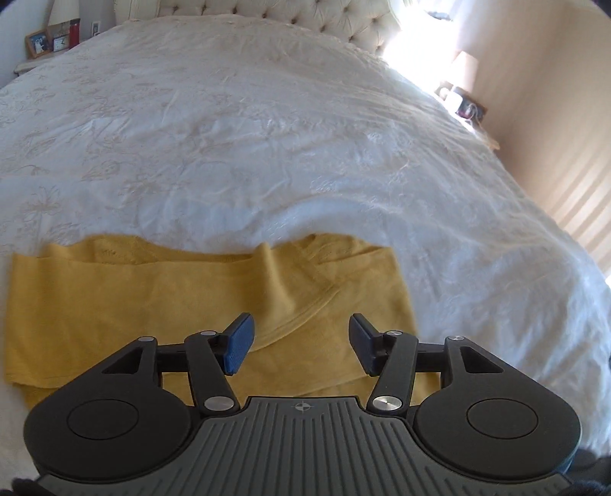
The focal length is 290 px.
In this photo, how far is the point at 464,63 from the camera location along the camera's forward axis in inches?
48.92

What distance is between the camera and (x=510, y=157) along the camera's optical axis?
1613 millimetres

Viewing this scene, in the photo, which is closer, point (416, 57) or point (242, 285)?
point (242, 285)

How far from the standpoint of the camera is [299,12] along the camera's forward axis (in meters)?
1.075

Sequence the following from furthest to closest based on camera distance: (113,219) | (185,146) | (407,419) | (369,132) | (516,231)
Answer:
1. (369,132)
2. (516,231)
3. (185,146)
4. (113,219)
5. (407,419)

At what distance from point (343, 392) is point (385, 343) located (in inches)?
6.18

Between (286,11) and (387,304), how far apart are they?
1529mm

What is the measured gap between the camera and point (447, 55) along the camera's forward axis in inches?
49.78

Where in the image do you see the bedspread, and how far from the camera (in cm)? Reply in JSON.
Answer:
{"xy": [267, 133], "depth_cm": 48.3}

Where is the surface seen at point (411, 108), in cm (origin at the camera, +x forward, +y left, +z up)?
(90.3, -40.5, 54.3)

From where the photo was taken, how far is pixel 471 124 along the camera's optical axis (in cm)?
138.4

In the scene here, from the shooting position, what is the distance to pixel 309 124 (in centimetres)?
56.8

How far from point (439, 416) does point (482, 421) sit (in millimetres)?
11

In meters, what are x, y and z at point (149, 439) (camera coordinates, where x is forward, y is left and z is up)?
(0.044, 0.032, -0.039)

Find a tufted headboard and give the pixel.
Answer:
[267, 7]

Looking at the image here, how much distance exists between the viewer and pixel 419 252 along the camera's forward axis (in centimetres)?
39.3

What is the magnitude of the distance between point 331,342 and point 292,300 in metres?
0.057

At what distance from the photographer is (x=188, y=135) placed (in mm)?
417

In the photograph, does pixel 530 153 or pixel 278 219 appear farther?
pixel 530 153
